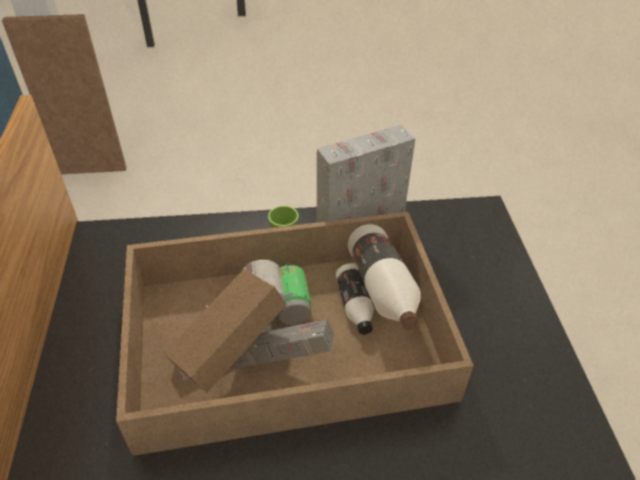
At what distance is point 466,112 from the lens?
344.7cm

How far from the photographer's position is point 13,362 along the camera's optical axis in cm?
106.6

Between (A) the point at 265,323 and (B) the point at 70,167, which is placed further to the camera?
(B) the point at 70,167

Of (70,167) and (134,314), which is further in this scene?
(70,167)

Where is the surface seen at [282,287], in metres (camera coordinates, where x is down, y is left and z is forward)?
(0.094, 0.074, 1.189)

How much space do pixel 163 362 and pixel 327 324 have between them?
1.112 ft

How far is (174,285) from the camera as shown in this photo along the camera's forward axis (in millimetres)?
1315

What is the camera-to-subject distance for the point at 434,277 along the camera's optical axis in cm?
118.2

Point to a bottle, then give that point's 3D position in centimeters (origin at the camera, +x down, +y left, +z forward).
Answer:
(355, 297), at (11.7, -7.2, 122.2)

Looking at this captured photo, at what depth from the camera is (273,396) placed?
0.993 meters

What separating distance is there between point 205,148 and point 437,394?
2375mm

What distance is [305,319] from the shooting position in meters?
1.230

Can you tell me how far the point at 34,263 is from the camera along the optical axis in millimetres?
1188

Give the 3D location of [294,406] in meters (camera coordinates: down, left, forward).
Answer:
(0.284, 0.044, 1.027)

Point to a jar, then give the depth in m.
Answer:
[294, 296], 1.203 m

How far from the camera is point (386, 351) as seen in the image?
3.929 feet

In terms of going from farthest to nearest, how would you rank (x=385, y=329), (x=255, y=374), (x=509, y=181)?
(x=509, y=181)
(x=385, y=329)
(x=255, y=374)

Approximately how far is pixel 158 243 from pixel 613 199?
244.1 centimetres

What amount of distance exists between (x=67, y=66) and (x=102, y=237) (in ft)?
5.000
